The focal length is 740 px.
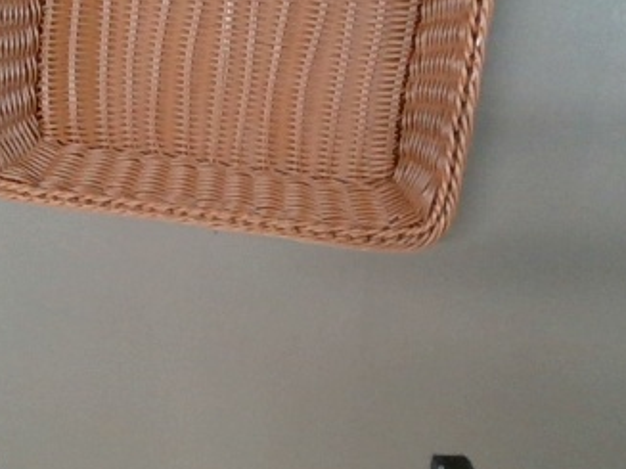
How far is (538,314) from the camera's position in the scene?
60.5 cm

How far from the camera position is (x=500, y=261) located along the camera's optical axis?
1.943 feet

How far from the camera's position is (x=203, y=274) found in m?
0.585

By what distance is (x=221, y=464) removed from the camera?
0.627 metres

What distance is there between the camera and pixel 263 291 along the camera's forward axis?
0.591m

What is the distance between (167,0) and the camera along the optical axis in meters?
0.528

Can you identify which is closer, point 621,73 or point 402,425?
point 621,73

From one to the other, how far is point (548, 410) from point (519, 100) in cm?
25.5

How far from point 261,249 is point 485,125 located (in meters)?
0.195

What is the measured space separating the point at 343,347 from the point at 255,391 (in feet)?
0.267

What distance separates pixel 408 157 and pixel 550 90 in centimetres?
11.8

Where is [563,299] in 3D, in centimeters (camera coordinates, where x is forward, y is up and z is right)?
(60.2, -5.1, 19.7)

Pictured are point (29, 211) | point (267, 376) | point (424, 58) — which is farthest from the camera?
point (267, 376)

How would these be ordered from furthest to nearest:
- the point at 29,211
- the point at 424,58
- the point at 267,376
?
the point at 267,376 > the point at 29,211 > the point at 424,58

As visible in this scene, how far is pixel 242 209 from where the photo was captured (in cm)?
52.1

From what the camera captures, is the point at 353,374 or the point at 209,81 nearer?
the point at 209,81

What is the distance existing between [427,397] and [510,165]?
19.9 centimetres

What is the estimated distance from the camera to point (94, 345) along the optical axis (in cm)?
59.6

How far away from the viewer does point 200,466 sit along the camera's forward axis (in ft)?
2.055

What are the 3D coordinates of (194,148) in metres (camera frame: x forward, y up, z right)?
(0.557, 0.065, -0.090)

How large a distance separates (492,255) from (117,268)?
29.5 cm

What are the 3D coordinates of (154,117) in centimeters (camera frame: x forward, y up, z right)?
(54.9, 8.8, -12.0)
